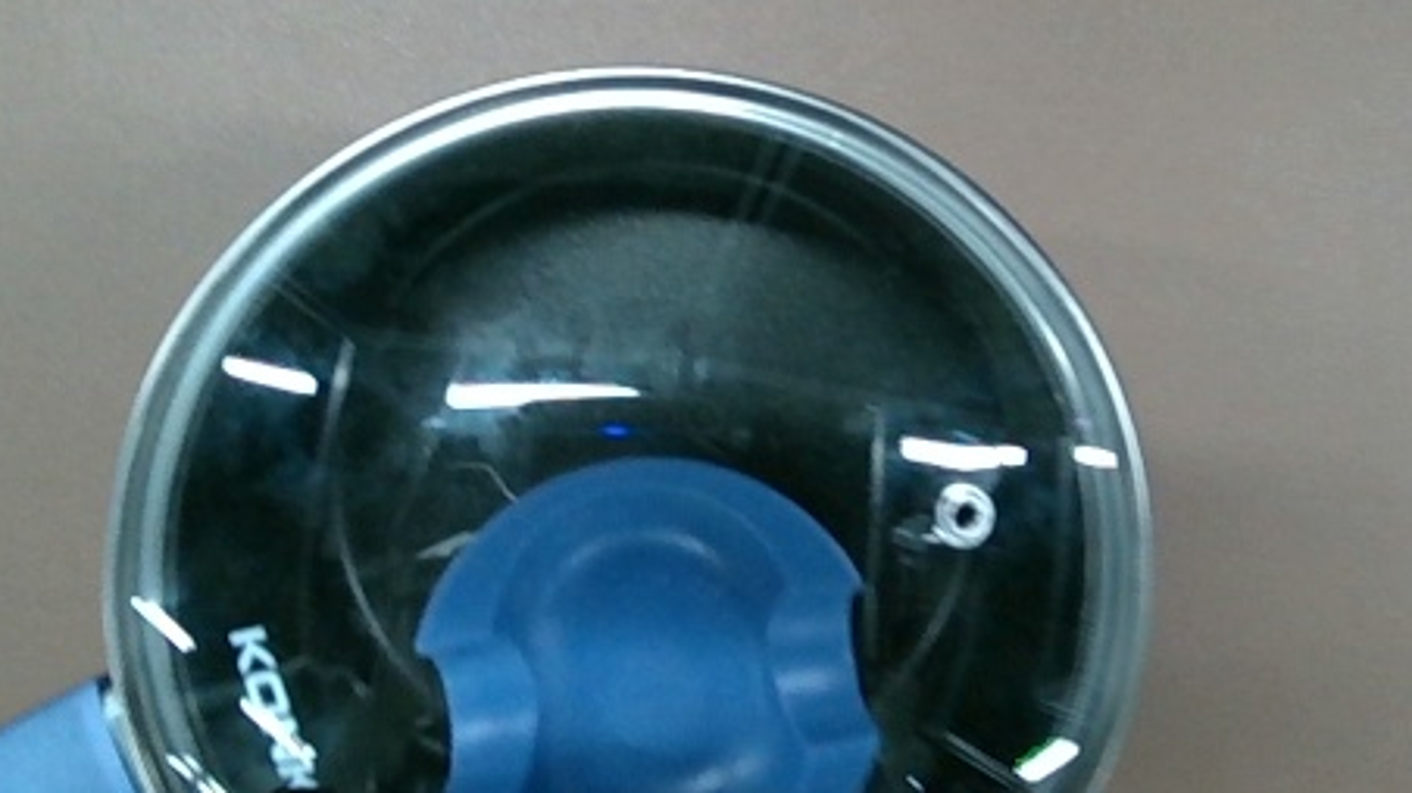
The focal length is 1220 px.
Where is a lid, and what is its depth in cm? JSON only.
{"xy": [635, 488], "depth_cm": 16.4}
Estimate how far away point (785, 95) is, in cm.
20.2
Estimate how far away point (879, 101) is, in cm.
27.8
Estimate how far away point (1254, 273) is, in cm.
29.1
